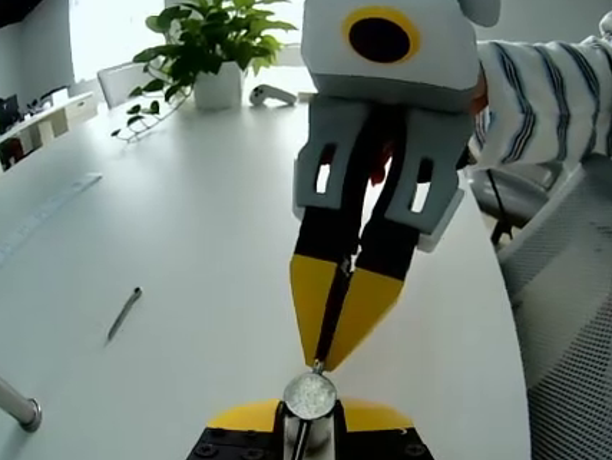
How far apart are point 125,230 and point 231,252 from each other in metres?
0.138

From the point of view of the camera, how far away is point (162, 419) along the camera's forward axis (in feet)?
0.451

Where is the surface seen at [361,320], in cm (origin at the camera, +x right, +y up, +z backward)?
(2.3, -3.7, -11.9)

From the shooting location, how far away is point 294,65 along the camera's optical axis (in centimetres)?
214.4

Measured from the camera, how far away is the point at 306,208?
5.34 inches

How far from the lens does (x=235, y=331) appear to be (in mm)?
195

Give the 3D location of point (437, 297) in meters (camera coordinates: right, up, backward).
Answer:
(0.109, -0.053, -0.225)

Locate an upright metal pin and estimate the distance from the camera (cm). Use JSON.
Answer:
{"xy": [313, 394], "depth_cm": 10.0}

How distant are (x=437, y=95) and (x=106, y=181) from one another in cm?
46.7

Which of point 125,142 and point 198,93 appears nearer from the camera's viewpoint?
point 125,142

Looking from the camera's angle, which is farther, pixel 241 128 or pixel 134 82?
pixel 134 82

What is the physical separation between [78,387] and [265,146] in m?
0.430

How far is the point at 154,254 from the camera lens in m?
0.259

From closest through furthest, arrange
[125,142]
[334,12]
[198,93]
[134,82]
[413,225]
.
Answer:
[334,12] < [413,225] < [125,142] < [198,93] < [134,82]

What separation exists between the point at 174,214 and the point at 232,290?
14.3 cm

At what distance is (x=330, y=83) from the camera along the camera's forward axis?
0.128 m

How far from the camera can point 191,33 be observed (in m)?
0.589

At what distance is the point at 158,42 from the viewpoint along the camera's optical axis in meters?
2.348
